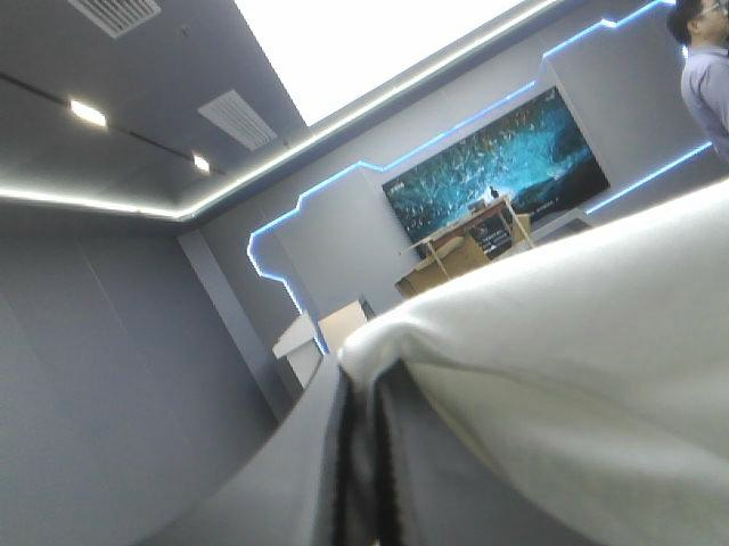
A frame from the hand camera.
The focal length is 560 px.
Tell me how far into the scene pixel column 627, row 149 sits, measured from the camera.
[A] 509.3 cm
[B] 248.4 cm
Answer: [A] 509.3 cm
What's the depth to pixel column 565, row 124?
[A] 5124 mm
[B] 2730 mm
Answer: [A] 5124 mm
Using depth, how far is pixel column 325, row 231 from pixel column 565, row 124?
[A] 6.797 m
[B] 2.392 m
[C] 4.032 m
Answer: [B] 2.392 m
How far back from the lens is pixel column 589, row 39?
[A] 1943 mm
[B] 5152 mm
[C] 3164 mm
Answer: [B] 5152 mm
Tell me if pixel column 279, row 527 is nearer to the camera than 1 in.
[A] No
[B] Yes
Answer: [A] No
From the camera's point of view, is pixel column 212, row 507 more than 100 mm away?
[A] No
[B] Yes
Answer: [A] No
